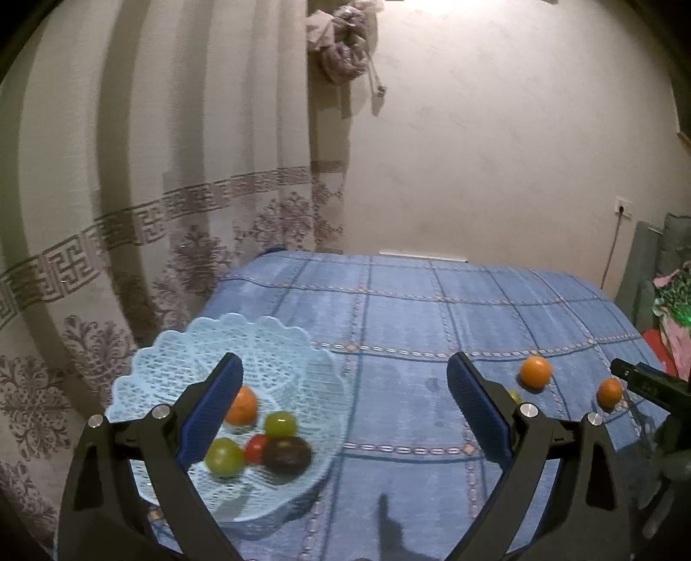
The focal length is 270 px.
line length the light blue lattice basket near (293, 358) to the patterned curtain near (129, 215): 26.2 cm.
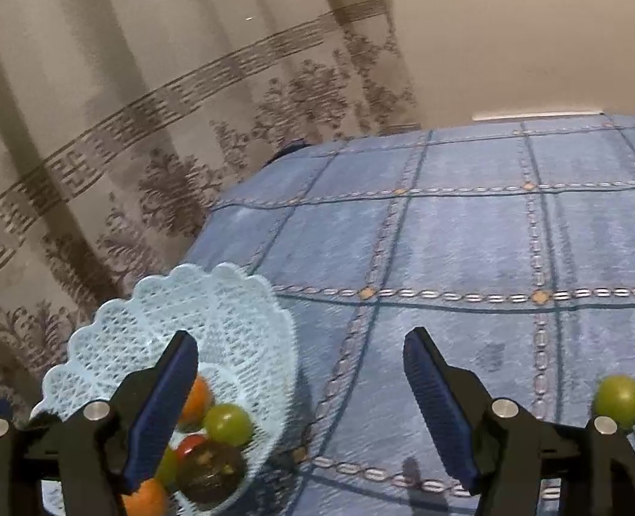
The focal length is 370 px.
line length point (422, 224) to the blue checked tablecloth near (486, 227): 5.6 cm.
